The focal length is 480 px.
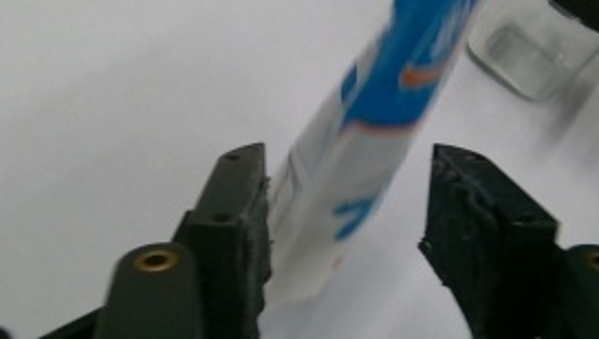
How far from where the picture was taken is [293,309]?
0.207 metres

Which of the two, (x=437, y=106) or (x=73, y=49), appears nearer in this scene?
(x=73, y=49)

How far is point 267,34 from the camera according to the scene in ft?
0.975

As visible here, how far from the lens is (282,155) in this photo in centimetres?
25.1

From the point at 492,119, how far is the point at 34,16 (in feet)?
0.908

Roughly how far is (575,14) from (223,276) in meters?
0.278

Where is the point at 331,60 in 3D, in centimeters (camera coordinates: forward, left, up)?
(29.9, -2.0, 6.8)

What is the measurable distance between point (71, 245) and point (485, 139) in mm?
236

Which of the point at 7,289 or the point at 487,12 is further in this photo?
the point at 487,12

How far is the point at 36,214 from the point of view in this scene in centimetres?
20.3

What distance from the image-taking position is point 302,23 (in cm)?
31.1

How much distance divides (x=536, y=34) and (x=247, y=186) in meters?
0.272

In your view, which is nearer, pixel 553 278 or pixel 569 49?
pixel 553 278

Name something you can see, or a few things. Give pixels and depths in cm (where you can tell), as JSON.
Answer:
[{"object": "pouch", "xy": [397, 100]}, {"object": "jar", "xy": [567, 12], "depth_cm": 27.3}]

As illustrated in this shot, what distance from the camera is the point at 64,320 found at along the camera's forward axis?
0.603ft

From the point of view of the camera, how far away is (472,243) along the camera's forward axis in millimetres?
85

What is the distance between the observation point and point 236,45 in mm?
286

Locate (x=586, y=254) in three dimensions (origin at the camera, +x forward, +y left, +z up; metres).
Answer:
(0.070, -0.043, -0.013)
